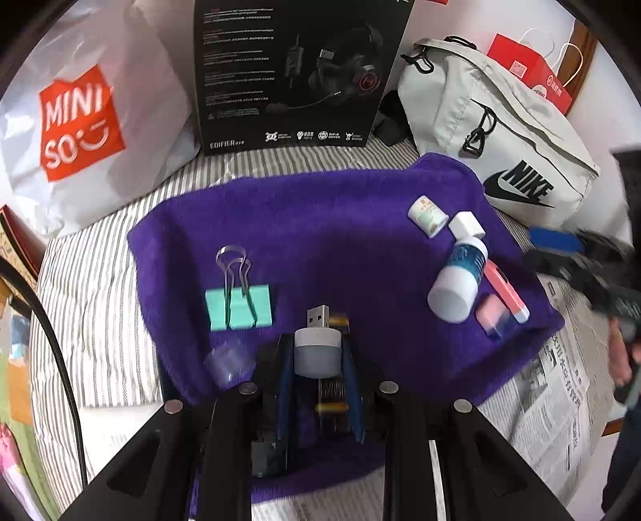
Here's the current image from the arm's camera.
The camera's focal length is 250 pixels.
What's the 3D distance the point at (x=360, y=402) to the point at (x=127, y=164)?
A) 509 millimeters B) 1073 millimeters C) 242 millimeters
C) 242 millimeters
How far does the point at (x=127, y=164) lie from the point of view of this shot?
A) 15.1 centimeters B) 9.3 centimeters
A) 15.1 centimeters
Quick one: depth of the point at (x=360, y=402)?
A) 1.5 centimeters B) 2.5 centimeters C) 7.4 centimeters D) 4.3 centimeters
C) 7.4 centimeters
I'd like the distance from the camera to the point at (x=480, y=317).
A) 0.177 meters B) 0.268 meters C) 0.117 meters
A) 0.177 meters
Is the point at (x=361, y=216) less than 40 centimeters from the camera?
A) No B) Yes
B) Yes
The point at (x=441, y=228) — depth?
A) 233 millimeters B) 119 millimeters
A) 233 millimeters
